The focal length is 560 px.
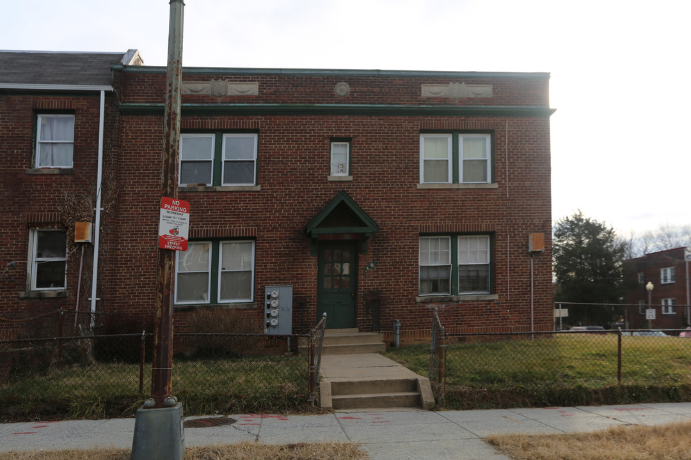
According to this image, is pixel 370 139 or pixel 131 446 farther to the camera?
pixel 370 139

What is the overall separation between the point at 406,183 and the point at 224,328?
5831 mm

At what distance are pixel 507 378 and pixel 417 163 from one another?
6786 mm

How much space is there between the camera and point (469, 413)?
830 centimetres

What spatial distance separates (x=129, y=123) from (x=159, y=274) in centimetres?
927

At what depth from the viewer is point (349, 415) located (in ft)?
26.7

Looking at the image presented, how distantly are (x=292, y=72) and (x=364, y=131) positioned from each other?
2403 mm

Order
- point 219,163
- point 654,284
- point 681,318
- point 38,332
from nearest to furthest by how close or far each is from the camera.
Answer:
point 38,332 → point 219,163 → point 681,318 → point 654,284

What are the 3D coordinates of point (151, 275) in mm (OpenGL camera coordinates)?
(-4811, -1133, -13836)

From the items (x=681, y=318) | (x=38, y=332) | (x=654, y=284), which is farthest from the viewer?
(x=654, y=284)

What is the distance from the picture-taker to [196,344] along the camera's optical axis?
12609 millimetres

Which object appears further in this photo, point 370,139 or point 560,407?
point 370,139

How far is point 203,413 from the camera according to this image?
820 cm

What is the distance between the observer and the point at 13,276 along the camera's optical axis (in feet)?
44.4

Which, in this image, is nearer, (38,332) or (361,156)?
(38,332)

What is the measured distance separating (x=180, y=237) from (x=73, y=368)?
20.4ft

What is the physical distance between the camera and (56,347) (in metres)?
11.1

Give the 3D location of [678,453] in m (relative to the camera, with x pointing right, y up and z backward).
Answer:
(3.56, -2.40, -5.96)

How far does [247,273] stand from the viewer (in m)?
14.3

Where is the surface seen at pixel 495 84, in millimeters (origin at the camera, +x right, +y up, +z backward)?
(3986, 3867, -14836)

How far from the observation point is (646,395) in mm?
9086

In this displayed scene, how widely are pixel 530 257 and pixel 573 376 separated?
539cm

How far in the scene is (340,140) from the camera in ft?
48.0
